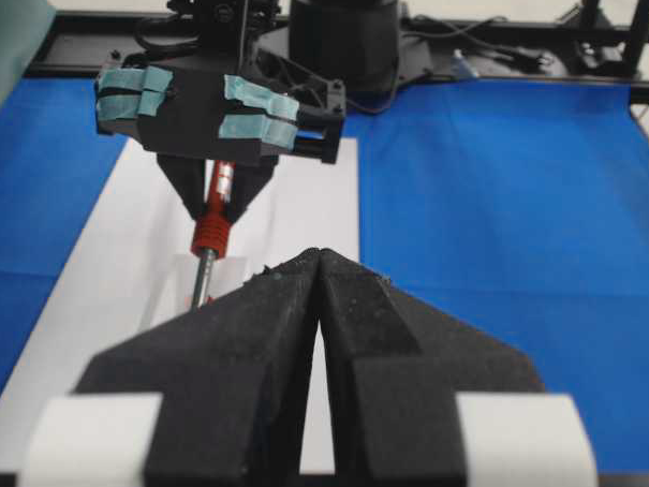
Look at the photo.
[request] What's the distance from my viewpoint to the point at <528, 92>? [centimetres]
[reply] 75.0
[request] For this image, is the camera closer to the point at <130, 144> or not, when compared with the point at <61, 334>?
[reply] no
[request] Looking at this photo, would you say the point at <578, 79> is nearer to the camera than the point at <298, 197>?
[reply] no
